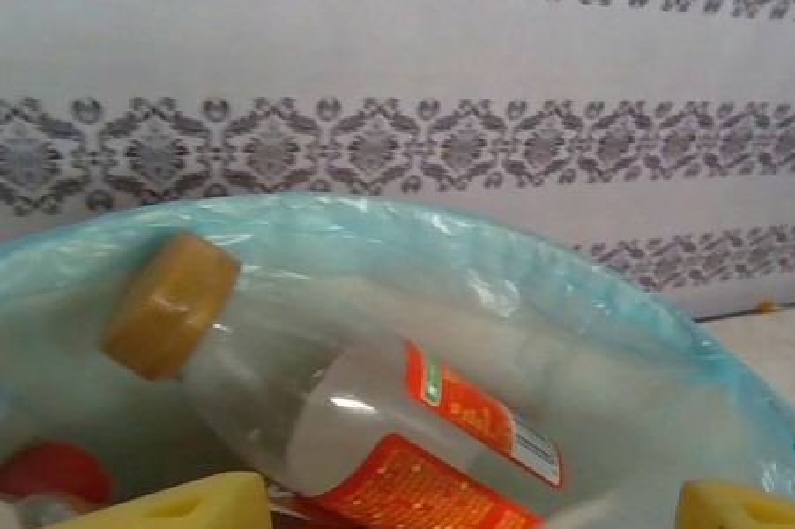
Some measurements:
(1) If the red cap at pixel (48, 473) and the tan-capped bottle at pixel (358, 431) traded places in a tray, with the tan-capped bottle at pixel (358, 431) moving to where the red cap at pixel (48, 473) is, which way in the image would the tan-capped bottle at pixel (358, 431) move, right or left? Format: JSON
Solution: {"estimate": "left"}
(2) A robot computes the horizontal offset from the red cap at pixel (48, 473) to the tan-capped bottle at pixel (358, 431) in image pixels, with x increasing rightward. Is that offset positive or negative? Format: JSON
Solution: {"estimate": "positive"}
